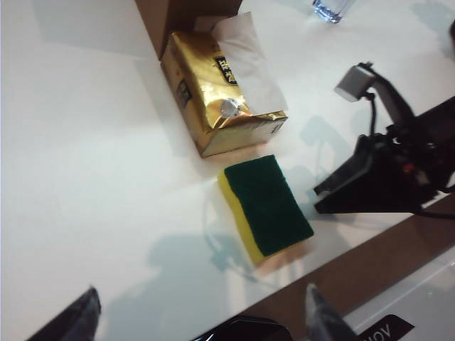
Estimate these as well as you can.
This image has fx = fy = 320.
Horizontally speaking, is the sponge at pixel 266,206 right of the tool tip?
yes

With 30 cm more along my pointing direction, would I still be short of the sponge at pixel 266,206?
no

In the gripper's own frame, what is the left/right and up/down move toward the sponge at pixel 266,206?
right by 4.3 cm, down by 11.9 cm

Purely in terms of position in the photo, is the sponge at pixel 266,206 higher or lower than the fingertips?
higher

